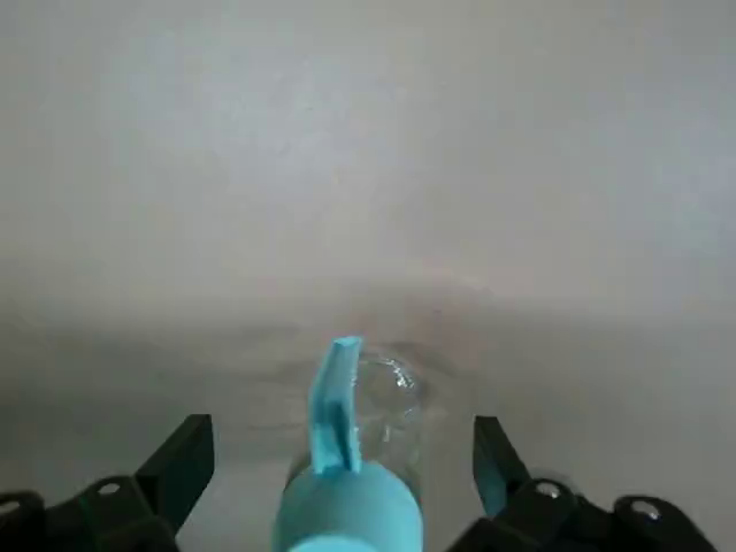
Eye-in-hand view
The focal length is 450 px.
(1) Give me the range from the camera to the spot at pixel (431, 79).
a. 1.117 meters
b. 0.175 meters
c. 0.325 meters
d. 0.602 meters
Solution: c.
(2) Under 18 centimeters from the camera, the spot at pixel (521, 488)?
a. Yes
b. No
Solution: a.
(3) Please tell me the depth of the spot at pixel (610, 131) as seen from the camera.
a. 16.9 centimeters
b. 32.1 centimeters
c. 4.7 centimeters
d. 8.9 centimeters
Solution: b.
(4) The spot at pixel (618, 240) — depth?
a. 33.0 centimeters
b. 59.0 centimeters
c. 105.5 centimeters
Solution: a.
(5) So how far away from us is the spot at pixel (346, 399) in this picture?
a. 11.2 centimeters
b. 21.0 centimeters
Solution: b.
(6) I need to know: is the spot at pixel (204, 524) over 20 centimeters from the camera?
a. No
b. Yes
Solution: b.
